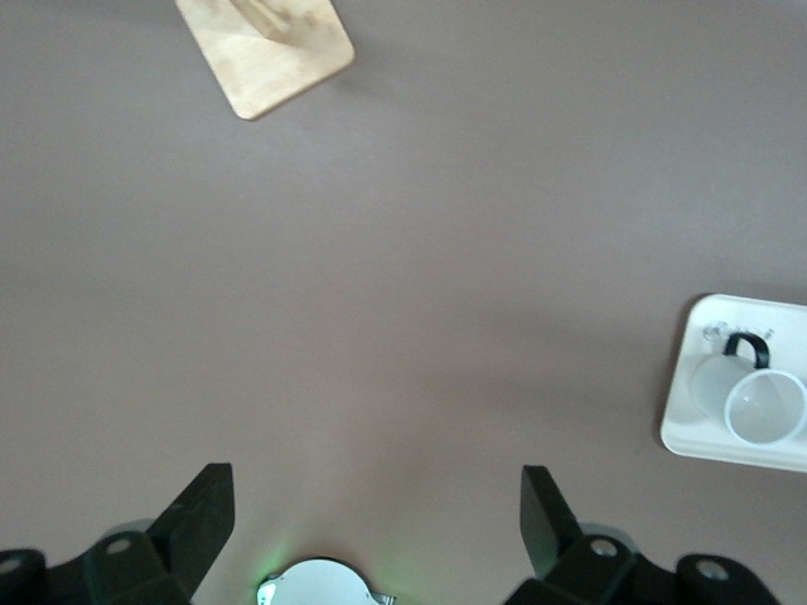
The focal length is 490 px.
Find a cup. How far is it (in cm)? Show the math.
Position in the image: (763, 406)
Endpoints: (722, 424), (779, 370)
Size in pixels = sqrt((779 - 722)^2 + (424 - 370)^2) = 79 px
Physical size: about 8.9 cm
Distance from the camera = focal length * physical size / size in pixels = 490 * 8.9 / 79 = 55.2 cm
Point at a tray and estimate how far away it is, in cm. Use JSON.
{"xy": [696, 431], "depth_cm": 65.5}
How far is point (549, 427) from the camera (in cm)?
66.2
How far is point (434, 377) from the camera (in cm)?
65.3
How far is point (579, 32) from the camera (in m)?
0.571
